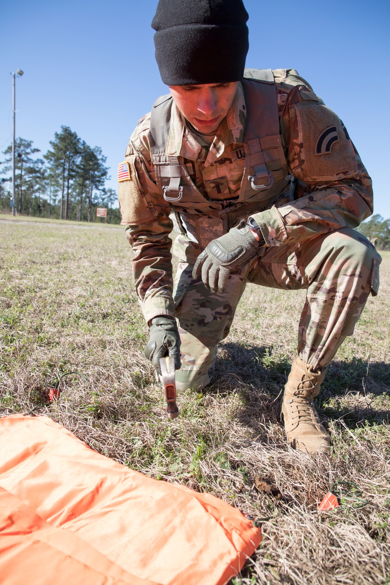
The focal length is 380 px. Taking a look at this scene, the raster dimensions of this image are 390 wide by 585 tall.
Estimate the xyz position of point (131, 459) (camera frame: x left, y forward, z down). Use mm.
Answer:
(266, 1567, 695)

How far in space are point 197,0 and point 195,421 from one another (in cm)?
183

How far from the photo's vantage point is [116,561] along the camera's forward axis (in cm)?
111

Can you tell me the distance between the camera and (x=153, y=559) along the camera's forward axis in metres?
1.12

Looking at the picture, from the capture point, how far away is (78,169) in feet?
143

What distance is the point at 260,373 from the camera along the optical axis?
2346 millimetres

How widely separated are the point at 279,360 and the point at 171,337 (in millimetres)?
1038

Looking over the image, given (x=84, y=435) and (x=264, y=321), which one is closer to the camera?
(x=84, y=435)

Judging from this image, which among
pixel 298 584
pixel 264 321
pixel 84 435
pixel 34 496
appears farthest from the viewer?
pixel 264 321

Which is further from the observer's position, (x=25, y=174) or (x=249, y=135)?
(x=25, y=174)

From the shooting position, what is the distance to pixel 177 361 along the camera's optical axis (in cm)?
172

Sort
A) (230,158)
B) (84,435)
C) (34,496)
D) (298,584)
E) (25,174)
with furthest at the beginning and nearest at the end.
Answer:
1. (25,174)
2. (230,158)
3. (84,435)
4. (34,496)
5. (298,584)

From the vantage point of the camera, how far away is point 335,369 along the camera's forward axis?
243 centimetres

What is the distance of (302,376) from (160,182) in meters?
1.26

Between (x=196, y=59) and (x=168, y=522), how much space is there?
70.4 inches

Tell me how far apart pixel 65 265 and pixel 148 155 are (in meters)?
3.53

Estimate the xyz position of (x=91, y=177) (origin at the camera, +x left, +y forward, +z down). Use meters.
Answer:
(12.46, 45.44, -13.88)

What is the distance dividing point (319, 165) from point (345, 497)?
1.43 metres

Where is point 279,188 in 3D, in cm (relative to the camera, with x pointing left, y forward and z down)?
(-47, 212, -59)

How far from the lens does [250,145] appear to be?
1912mm

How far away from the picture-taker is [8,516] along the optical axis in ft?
3.98

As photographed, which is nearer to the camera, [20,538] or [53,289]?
[20,538]

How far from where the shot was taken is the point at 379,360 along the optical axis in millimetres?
2662
